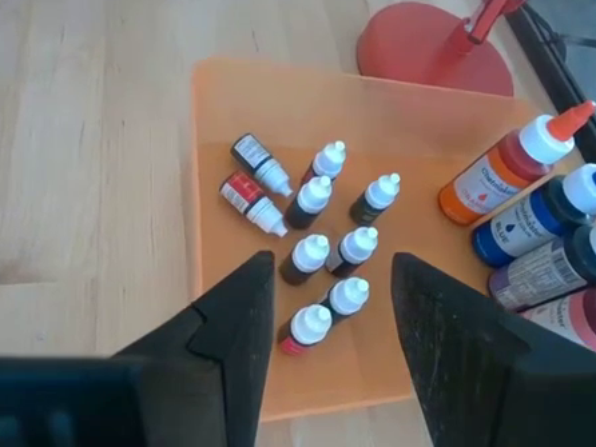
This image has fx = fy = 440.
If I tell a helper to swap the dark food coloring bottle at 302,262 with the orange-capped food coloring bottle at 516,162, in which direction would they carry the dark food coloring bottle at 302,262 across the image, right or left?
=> right
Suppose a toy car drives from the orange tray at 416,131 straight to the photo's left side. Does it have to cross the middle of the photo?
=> yes
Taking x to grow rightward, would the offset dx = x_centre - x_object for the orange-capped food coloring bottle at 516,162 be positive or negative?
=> negative
